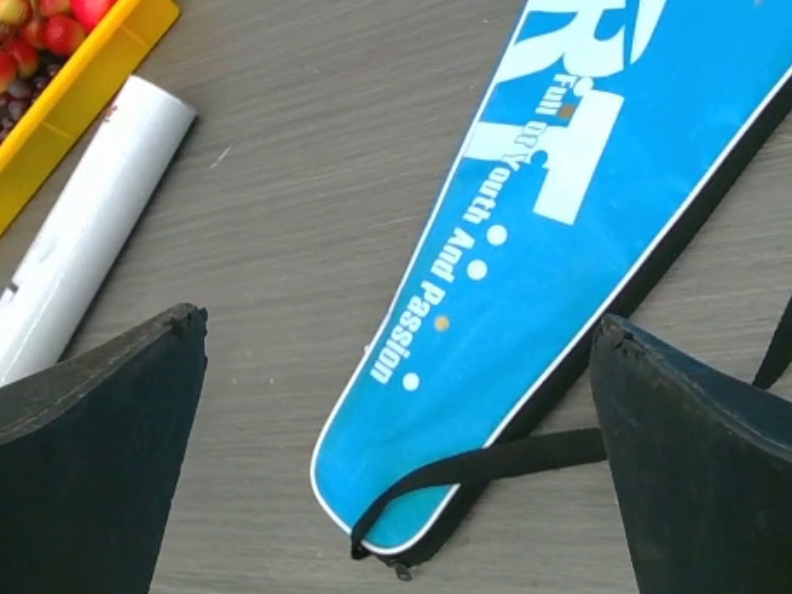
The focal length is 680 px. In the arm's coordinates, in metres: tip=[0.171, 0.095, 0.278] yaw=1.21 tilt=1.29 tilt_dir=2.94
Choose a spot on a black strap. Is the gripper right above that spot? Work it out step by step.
Black strap: at (579, 447)
Spot straight below the gripper: (632, 441)
Offset right in the image ≈ -0.024 m
Offset up in the image ≈ -0.004 m
Image right, in the arm's axes = (cos(yaw), sin(yaw)) = (cos(1.21), sin(1.21)) = (0.353, 0.936)
Image up, in the arm's axes = (-sin(yaw), cos(yaw)) = (-0.936, 0.353)
Move = offset right · image right + offset up · image up = -0.024 · (0.353, 0.936) + (-0.004) · (-0.936, 0.353) = (-0.005, -0.024) m
Goal = tip + move = (0.171, 0.095) + (-0.005, -0.024) = (0.166, 0.071) m
Length of the move = √((-0.005)² + (-0.024)²) = 0.025 m
Lined up (within 0.02 m)? 0.025 ≥ 0.02, so no
